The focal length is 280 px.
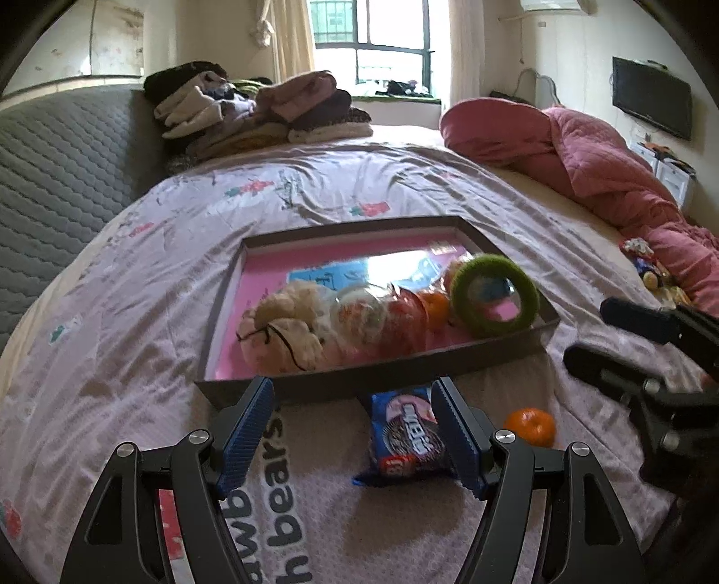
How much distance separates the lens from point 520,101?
2.045 meters

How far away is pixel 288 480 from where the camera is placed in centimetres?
14.7

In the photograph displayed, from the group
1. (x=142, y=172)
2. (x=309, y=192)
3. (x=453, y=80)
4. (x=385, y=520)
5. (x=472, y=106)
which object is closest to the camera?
(x=385, y=520)

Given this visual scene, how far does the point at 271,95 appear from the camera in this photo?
2.953 feet

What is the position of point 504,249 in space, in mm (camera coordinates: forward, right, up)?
(345, 211, 83)

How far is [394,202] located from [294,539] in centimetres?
48.3

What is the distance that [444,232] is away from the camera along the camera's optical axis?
36.6 cm

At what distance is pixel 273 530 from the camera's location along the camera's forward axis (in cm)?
12.1

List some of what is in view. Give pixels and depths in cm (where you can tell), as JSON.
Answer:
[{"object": "wall television", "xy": [652, 99]}, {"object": "grey quilted headboard", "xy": [68, 171]}, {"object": "cream plush toy", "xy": [283, 328], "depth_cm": 18.7}, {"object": "pink floor", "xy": [252, 288], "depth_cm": 29.5}, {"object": "green fuzzy ring", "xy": [494, 292]}, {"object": "blue cookie packet", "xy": [405, 438], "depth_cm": 14.3}]

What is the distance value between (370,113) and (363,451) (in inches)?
117.04

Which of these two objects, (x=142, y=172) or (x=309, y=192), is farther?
(x=142, y=172)

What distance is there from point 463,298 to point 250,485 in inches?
8.18

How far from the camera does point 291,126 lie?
1.005 metres

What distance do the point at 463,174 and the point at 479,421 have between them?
2.178 ft

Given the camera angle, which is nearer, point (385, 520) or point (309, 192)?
point (385, 520)

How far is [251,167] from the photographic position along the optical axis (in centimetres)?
68.7

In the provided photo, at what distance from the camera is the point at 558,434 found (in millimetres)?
152

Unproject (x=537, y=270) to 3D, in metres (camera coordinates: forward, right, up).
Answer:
(0.305, 0.238, 0.049)
